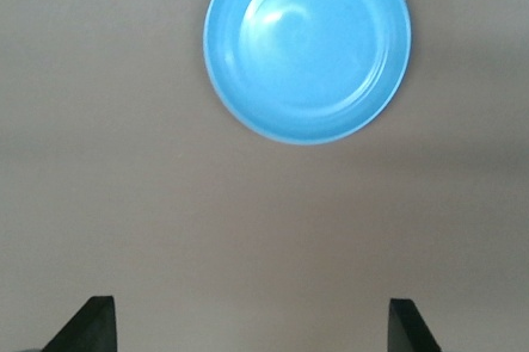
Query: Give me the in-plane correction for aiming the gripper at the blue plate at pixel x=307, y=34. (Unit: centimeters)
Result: right: 3.6 cm, then up: 15.1 cm
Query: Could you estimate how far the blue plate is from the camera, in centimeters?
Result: 46.3 cm
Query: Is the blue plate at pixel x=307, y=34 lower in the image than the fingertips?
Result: no
